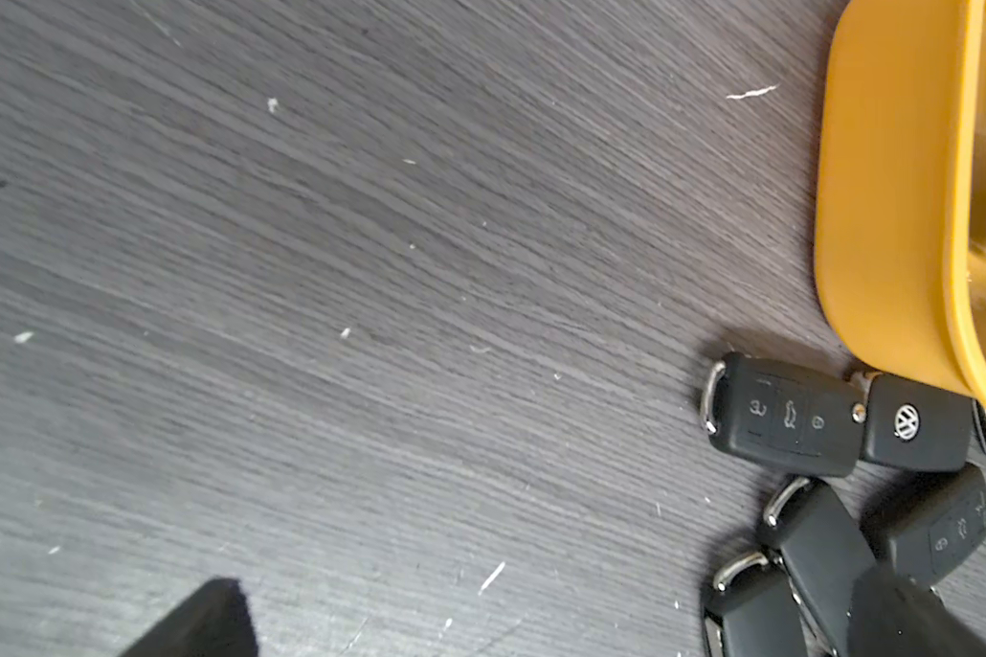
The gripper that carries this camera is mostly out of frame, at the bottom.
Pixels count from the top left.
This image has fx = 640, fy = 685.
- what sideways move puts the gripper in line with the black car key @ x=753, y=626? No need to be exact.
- Just about 70 millimeters right.
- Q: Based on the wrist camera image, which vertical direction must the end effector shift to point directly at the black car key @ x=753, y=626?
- In the picture, down.
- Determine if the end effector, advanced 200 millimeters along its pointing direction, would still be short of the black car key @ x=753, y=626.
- no
